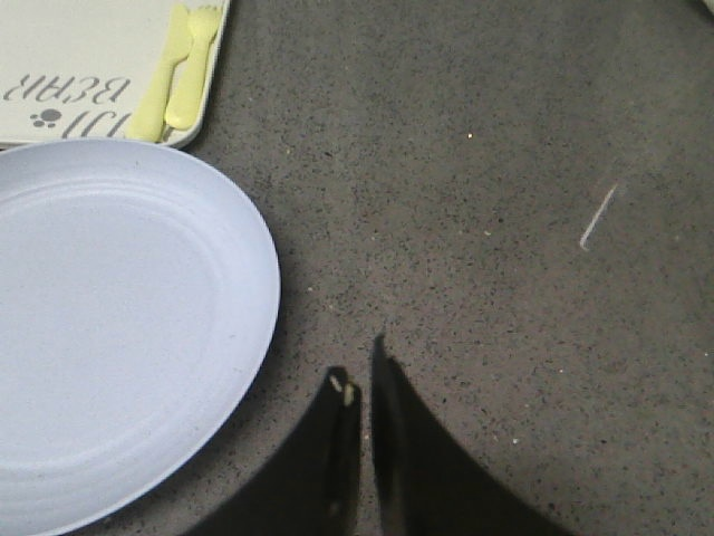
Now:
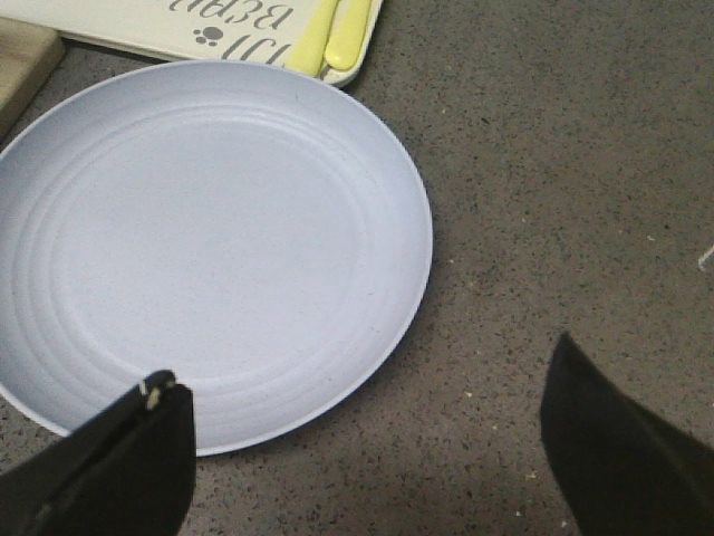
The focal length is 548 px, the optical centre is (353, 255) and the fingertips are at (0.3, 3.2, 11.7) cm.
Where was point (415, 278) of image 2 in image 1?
[267, 313]
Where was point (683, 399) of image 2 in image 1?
[533, 371]
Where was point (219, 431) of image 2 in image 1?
[85, 504]
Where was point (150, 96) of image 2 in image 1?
out of view
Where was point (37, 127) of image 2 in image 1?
out of view
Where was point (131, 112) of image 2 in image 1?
out of view
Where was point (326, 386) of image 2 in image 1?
[193, 436]
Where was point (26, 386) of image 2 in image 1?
out of view
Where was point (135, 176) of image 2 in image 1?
out of view
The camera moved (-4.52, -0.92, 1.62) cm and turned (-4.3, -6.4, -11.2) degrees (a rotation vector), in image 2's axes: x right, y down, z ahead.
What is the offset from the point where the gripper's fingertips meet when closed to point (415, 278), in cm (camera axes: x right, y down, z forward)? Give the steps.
Same point in image 1: (267, 313)
Lens distortion: small
With the camera's turn undone = (267, 313) rotated by (4.3, 6.4, 11.2) degrees = (323, 260)
Parallax in x = 323 - 415 = -92 px
Pixels from centre = 323 - 353 = -30 px
Depth = (focal length × move right - pixels from centre × move ahead) / parallax = (548 × (-4.52) - (-30) × 1.62) / (-92) = (-2476.96 - (-48.6)) / (-92) = -2428.36 / (-92) = 26.4 cm
Right of the camera = (x - centre x) × depth / focal length = (415 - 353) × 26.4 / 548 = 3.0 cm
Down from the camera = (y - centre y) × depth / focal length = (278 - 255) × 26.4 / 548 = 1.1 cm
From the fingertips = (right, down, depth) - fingertips = (3.0, 1.1, 26.4) - (0.3, 3.2, 11.7) = (2.7, -2.1, 14.7) cm
Between the fingers? no
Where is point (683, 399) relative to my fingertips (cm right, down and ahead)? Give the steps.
Same point in image 1: (533, 371)
Lens distortion: small
With the camera's turn undone = (533, 371) rotated by (4.3, 6.4, 11.2) degrees = (577, 372)
Parallax in x = 577 - 683 = -106 px
Pixels from centre = 577 - 353 = 224 px
Depth = (focal length × move right - pixels from centre × move ahead) / parallax = (548 × (-4.52) - 224 × 1.62) / (-106) = (-2476.96 - 362.88) / (-106) = -2839.84 / (-106) = 26.8 cm
Right of the camera ≈ 15.9 cm
Down from the camera ≈ 7.0 cm
From the fingertips = (right, down, depth) - fingertips = (15.9, 7.0, 26.8) - (0.3, 3.2, 11.7) = (15.6, 3.8, 15.1) cm
Between the fingers? no
